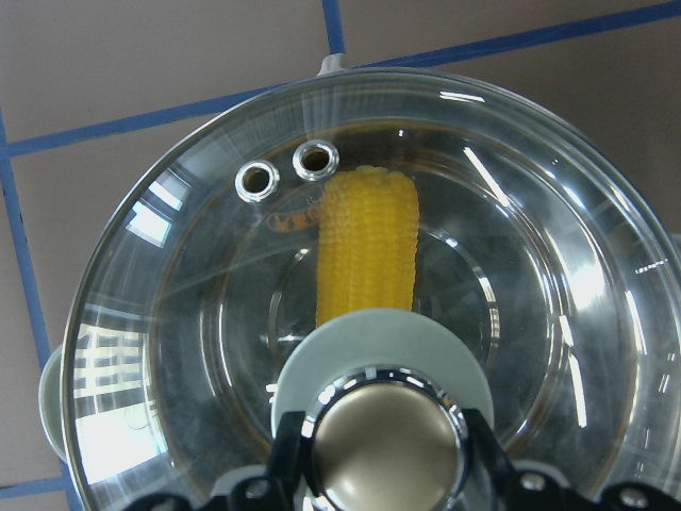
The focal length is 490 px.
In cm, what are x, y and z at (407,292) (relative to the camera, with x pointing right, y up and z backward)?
(2.9, -2.0, -23.9)

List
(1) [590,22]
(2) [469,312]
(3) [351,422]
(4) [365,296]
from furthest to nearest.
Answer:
(1) [590,22] → (2) [469,312] → (4) [365,296] → (3) [351,422]

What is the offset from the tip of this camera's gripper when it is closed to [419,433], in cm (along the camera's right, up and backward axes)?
(0.9, 1.0, 2.5)

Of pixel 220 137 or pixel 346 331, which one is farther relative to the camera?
pixel 220 137

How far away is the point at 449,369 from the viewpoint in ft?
0.517

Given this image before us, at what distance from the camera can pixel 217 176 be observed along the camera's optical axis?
210 millimetres

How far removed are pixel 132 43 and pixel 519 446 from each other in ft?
1.138

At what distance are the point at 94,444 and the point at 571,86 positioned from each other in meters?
0.326

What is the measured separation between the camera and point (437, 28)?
12.42 inches

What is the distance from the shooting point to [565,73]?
12.27 inches

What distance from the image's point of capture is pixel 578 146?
18.3 centimetres

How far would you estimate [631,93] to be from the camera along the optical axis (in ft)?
1.016

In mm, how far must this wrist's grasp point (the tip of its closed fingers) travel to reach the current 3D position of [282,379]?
37

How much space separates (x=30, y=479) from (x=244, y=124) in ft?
1.053

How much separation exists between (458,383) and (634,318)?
97 mm

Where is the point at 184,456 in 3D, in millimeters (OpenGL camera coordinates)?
(-75, -94, -227)

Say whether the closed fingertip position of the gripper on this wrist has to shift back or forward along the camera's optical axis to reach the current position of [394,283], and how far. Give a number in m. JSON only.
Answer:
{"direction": "forward", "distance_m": 0.074}

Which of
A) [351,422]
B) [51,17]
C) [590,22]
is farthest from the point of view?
[51,17]

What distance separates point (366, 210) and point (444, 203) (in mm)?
55

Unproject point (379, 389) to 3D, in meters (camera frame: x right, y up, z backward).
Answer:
(0.009, -0.038, -0.137)

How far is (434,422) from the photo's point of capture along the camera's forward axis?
135mm

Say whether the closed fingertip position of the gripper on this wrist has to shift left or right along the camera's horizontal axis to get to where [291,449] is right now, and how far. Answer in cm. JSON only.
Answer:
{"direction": "left", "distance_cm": 2.6}

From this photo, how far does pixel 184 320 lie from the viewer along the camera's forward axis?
0.788ft

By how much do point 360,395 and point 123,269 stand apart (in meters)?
0.120

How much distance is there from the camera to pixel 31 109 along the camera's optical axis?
0.336 m

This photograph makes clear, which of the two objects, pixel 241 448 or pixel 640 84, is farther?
pixel 640 84
